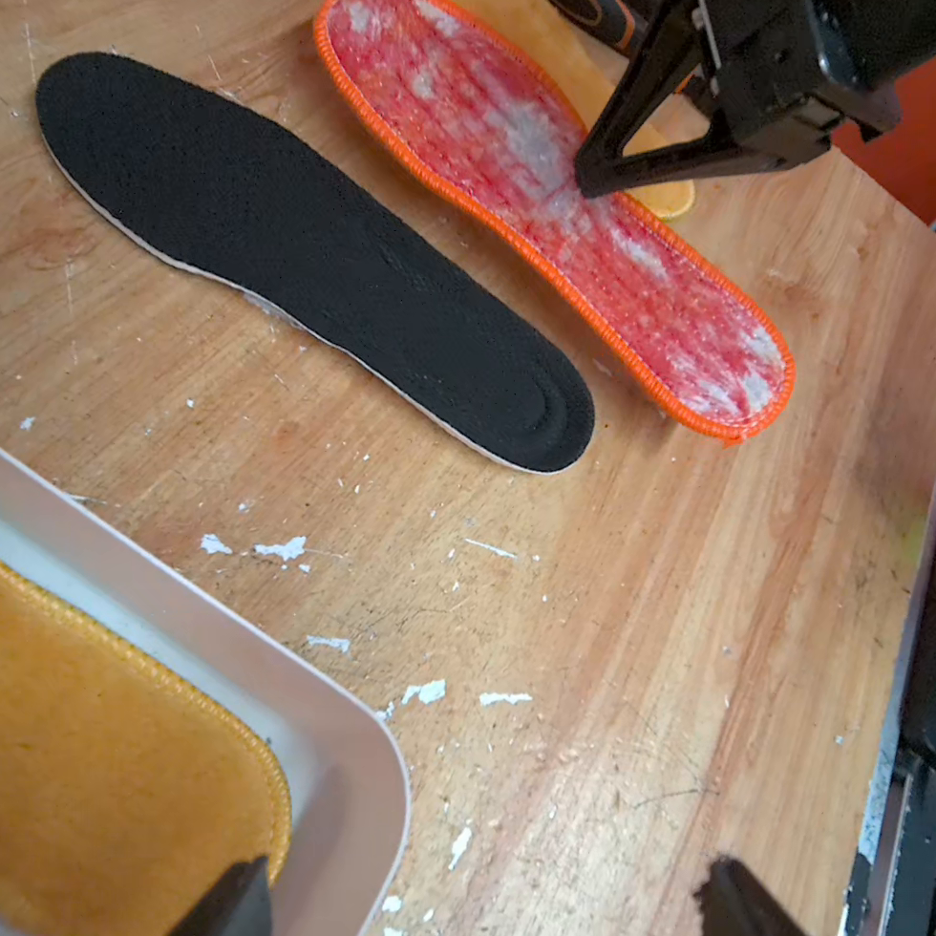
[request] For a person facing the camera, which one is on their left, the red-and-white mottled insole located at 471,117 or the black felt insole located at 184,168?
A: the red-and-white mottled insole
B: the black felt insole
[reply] A
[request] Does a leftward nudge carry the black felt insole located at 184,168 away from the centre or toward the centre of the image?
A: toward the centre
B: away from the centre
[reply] B
